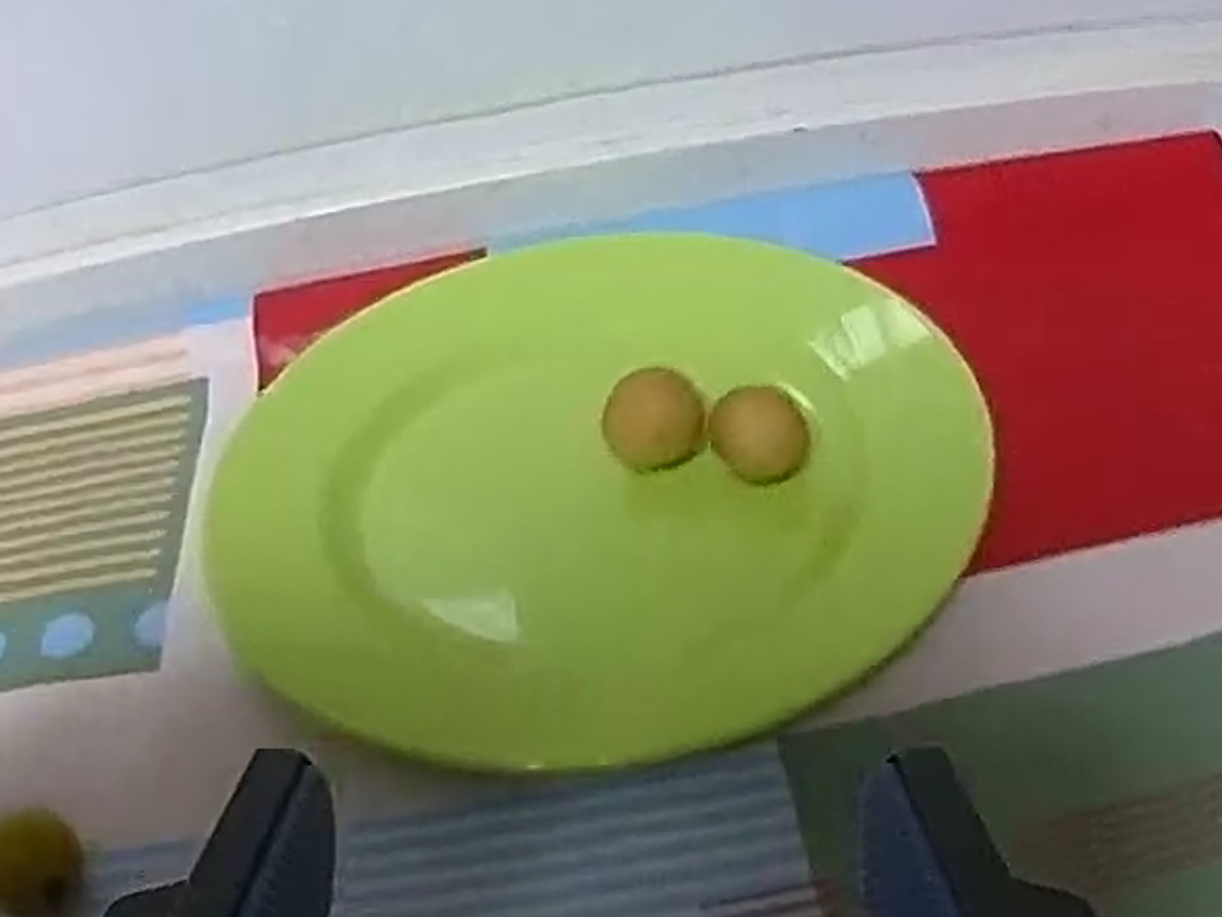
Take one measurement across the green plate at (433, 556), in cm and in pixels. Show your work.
Physical span: about 21.2 cm
Opposite edges: (206, 574), (989, 431)
Span in the image = sqrt((989 - 206)^2 + (574 - 431)^2) = 796 px
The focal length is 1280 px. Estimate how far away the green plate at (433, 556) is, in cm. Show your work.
Distance = focal length * physical span / span in the image = 1280 * 21.2 / 796 = 34.1 cm
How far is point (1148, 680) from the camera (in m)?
0.282
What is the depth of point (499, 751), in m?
0.274
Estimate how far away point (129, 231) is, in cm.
44.4
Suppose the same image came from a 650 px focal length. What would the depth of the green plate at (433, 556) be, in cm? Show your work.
Distance = focal length * physical span / span in the image = 650 * 21.2 / 796 = 17.3 cm
